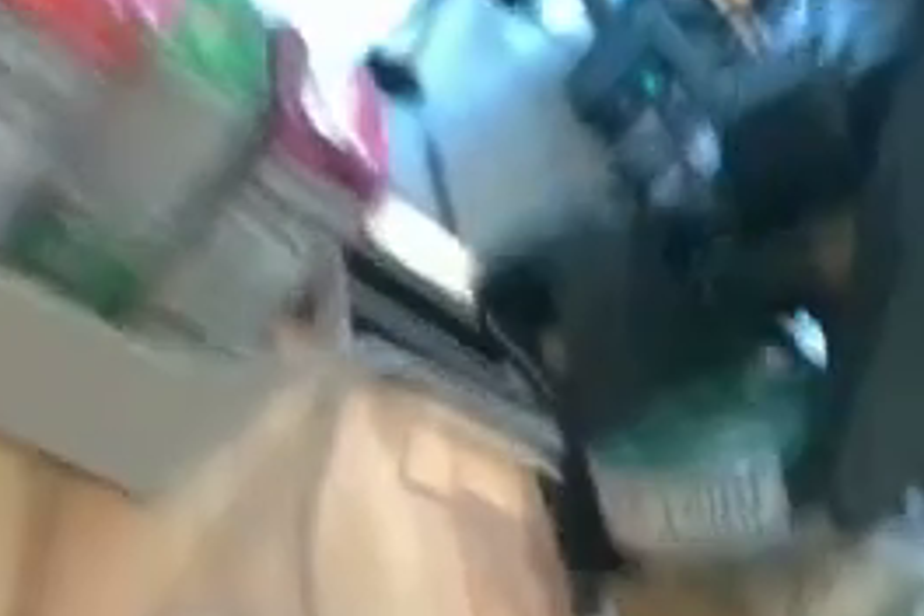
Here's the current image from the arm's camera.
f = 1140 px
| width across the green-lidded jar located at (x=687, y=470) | 3.7 cm |
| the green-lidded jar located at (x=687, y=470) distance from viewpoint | 18.4 cm |
